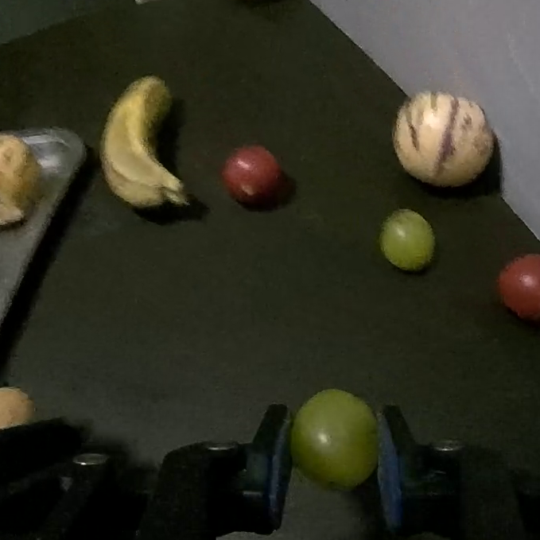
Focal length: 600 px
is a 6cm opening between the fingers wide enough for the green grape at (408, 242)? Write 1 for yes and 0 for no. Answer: 1
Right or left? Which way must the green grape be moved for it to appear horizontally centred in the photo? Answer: left
